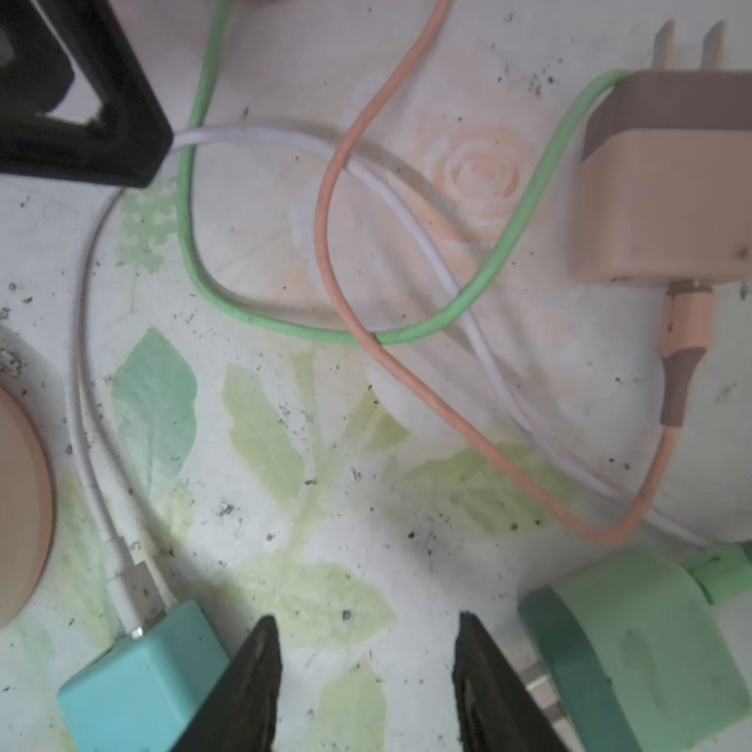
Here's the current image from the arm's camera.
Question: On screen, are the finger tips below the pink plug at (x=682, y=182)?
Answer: Yes.

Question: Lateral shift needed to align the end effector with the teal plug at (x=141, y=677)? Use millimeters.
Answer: Left 63 mm.

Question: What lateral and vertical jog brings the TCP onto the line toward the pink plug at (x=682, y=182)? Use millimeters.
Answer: Right 79 mm, then up 85 mm.

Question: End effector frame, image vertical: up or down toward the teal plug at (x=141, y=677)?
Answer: Down.

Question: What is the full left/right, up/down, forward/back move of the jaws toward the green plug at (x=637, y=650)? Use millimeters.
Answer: Right 71 mm, then down 16 mm, then forward 7 mm.

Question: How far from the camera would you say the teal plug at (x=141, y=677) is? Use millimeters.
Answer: 120 mm.

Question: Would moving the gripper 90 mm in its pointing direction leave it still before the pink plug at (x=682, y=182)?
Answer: No.

